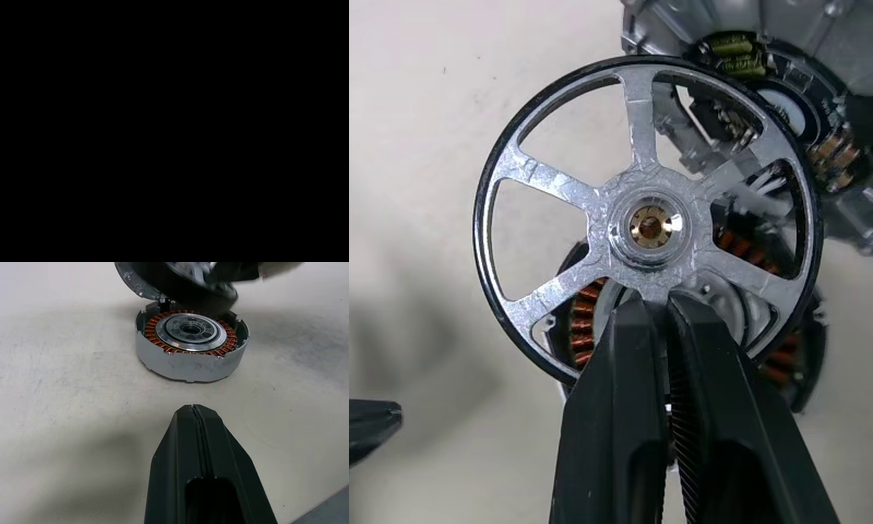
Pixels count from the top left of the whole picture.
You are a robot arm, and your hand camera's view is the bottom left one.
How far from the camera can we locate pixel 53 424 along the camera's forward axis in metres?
0.129

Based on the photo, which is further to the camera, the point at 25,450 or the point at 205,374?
the point at 205,374

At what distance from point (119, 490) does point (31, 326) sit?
18.2cm

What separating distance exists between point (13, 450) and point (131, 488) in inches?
2.70

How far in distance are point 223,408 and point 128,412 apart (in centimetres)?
6.5

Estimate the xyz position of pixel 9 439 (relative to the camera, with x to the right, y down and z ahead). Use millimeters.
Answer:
(-93, 26, 120)

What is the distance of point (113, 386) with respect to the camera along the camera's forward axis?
15.6cm

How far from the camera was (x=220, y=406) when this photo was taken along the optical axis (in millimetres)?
152

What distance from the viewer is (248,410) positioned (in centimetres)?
15.1

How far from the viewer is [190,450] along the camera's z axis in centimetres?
6.5

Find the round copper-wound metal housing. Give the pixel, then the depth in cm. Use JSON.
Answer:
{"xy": [191, 344], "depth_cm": 16.3}

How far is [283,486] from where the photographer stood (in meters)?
0.116

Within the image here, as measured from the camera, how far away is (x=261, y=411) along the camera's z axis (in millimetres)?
152

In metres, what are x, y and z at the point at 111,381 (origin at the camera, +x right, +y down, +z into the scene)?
(-0.046, -0.009, 0.159)

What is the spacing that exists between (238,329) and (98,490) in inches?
6.33

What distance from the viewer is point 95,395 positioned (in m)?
0.148

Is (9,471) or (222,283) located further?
(222,283)

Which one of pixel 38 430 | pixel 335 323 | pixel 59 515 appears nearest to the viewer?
pixel 59 515
